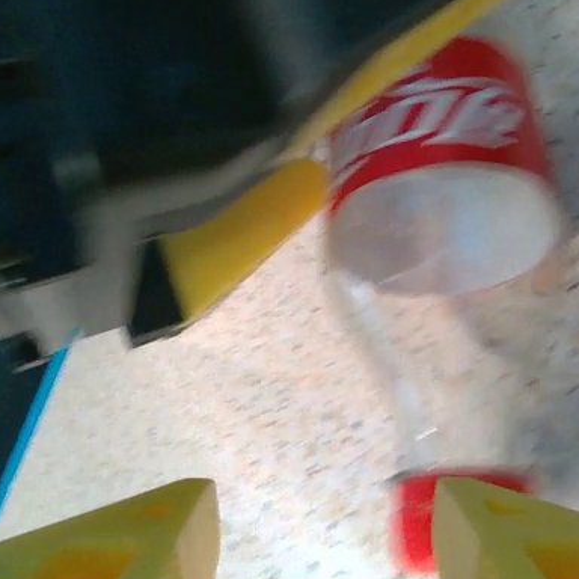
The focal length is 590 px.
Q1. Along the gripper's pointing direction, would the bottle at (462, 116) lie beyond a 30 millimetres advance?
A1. Yes.

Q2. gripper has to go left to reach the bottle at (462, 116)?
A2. No.

